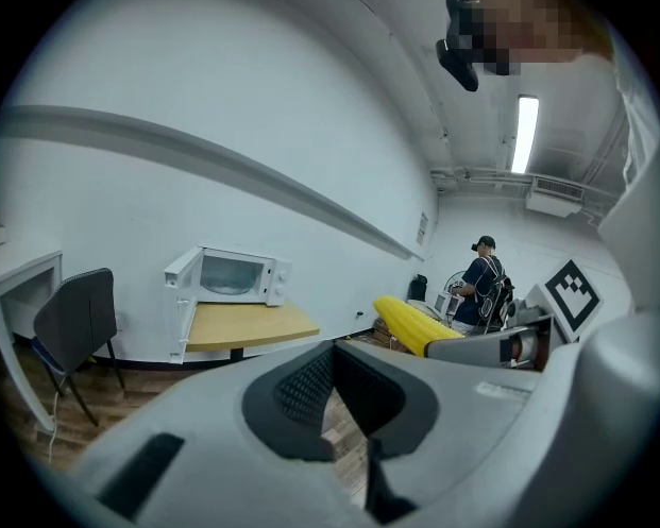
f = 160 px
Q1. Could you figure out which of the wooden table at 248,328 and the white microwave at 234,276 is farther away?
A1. Of the wooden table at 248,328 and the white microwave at 234,276, the more distant from the viewpoint is the white microwave.

